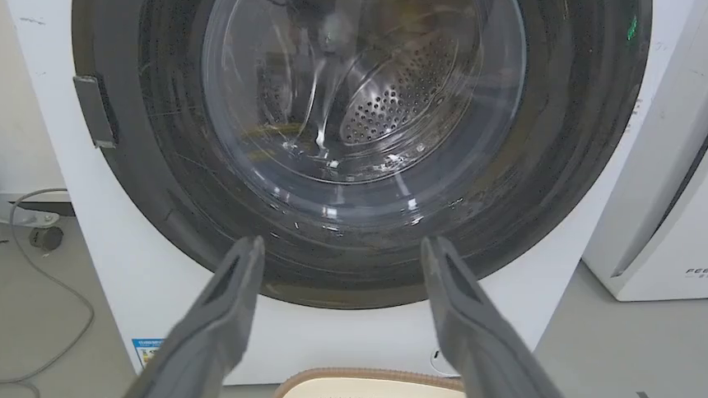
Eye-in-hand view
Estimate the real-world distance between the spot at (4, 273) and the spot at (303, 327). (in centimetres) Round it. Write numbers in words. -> seventy-four centimetres
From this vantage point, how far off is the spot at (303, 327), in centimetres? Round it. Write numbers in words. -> fifty-four centimetres
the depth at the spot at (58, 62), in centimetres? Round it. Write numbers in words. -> thirty-four centimetres
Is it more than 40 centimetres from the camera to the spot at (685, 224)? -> yes
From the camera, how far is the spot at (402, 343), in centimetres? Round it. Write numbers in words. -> fifty-seven centimetres
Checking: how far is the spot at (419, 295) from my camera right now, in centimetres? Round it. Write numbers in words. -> forty-seven centimetres
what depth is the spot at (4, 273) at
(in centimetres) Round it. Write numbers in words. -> eighty-two centimetres
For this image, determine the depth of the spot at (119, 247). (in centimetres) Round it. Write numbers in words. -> forty-five centimetres
